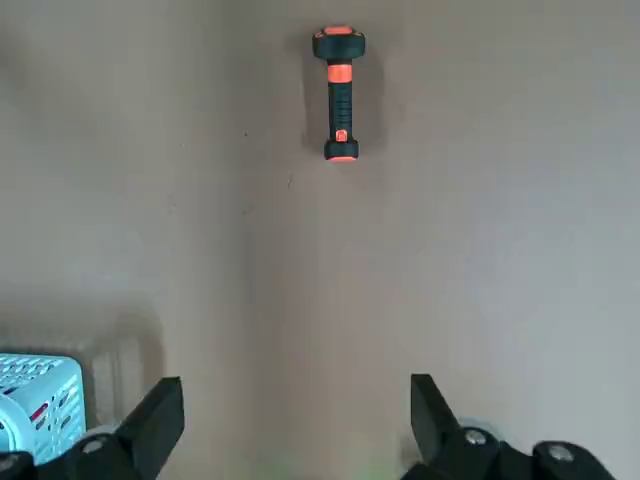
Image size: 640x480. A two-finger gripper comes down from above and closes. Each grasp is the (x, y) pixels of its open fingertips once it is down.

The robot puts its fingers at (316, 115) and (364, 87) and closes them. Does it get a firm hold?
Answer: Yes

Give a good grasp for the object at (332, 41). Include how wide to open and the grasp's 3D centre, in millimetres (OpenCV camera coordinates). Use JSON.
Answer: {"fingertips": [[321, 96], [358, 96]], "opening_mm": 51, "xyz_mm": [26, -201, 533]}

